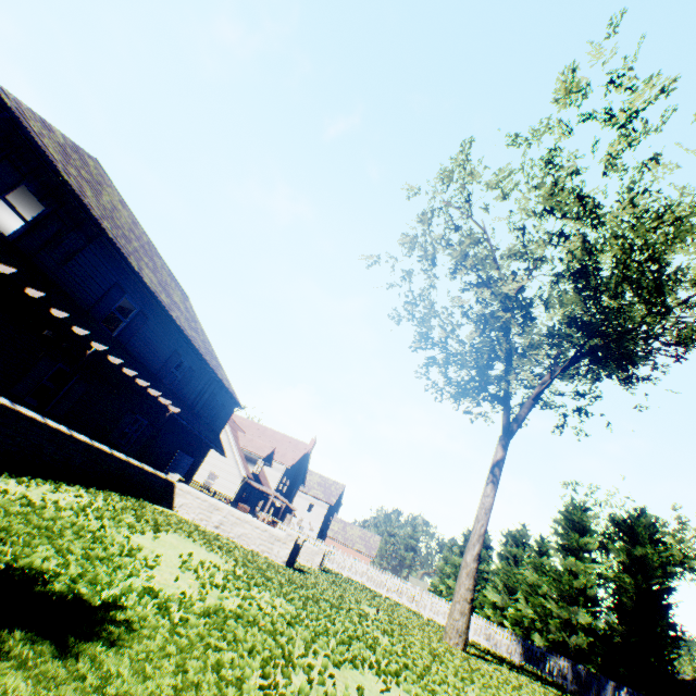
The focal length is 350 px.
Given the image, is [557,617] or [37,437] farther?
[557,617]

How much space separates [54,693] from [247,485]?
104 ft

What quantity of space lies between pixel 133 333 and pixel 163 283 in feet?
13.7

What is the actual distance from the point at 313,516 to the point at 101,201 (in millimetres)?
52129

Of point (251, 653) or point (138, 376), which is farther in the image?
point (138, 376)

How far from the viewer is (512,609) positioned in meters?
31.9

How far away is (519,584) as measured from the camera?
36562 mm

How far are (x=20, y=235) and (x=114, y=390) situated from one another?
7190mm

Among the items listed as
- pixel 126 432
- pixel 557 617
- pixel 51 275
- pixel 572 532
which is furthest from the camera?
pixel 572 532

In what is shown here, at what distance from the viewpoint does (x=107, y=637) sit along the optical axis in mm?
3449

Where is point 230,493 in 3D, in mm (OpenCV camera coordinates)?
(-10140, 12477, 29906)

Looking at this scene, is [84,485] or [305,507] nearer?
[84,485]

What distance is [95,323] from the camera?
13.4 metres

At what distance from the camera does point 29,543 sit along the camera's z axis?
4.70 metres

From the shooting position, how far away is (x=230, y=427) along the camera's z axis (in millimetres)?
32562

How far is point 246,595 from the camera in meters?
6.28

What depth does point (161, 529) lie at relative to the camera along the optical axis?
26.0 feet

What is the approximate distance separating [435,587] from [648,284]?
2872 inches

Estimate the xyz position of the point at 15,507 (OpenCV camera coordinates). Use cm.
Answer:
(-519, 249, 544)

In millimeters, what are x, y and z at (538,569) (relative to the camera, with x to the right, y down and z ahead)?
(18356, 21284, 33469)

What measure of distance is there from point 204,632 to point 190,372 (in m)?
17.1

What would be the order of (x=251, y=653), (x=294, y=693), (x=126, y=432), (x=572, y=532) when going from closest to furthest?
(x=294, y=693), (x=251, y=653), (x=126, y=432), (x=572, y=532)

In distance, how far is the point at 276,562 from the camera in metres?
11.1
